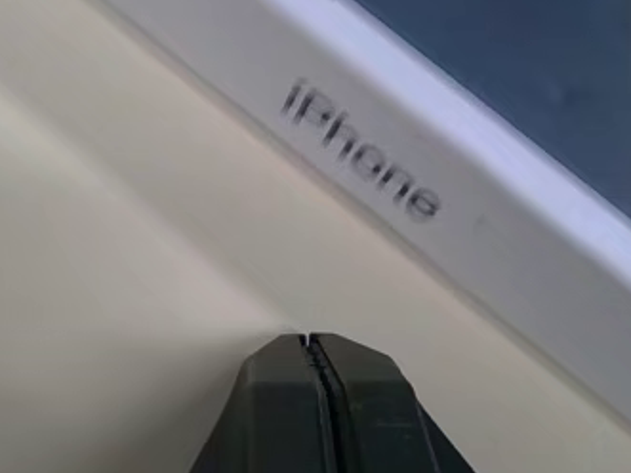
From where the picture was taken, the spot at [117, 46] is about 11.3 centimeters away.
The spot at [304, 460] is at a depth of 6.6 centimeters.
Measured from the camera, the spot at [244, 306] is 10.1 centimeters away.
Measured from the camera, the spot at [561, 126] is 10.7 centimeters away.
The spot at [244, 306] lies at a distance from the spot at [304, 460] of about 3.8 centimeters.
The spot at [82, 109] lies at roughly 10.6 centimeters from the camera.
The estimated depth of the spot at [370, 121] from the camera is 10.4 centimeters.
